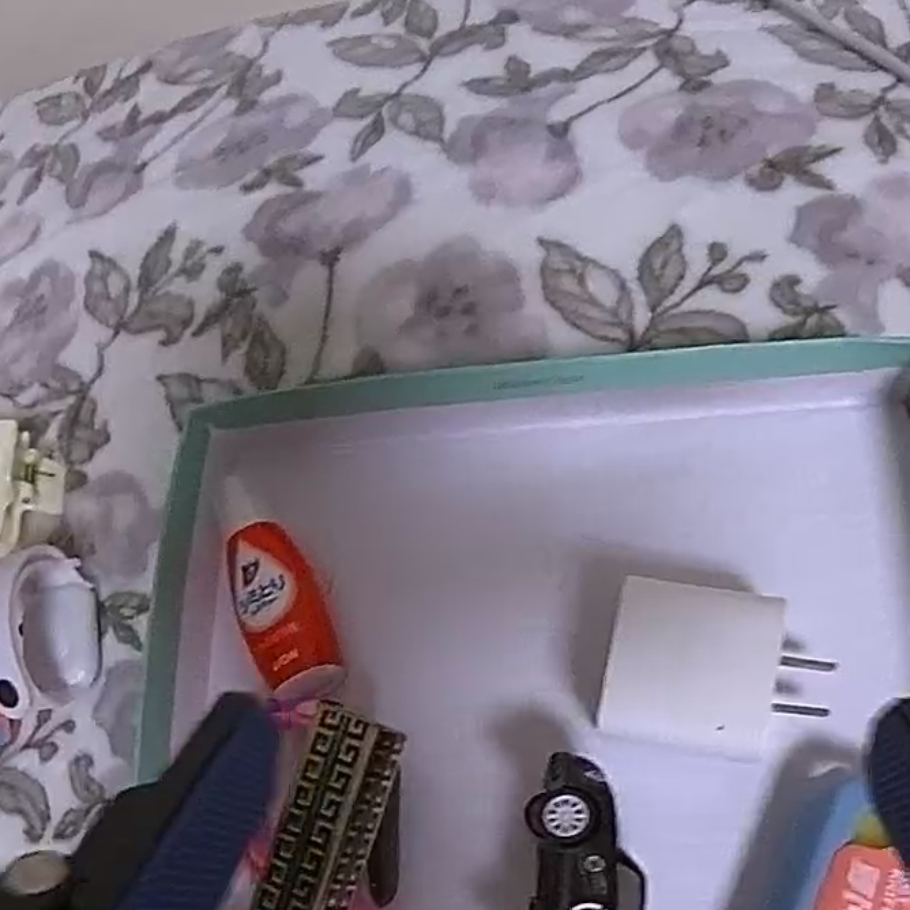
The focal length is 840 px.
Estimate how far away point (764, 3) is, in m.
0.336
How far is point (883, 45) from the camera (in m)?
0.315
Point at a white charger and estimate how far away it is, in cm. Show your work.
Pixel: (698, 655)
Opposite edges: (704, 749), (734, 590)
Span in the image = √((734 − 704)² + (749 − 590)²) = 162 px
Actual span ≈ 4.0 cm
Depth = focal length × actual span / span in the image = 840 × 4.0 / 162 = 20.7 cm
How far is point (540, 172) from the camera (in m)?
0.307
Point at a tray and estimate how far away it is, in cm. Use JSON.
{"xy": [470, 515], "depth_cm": 25.0}
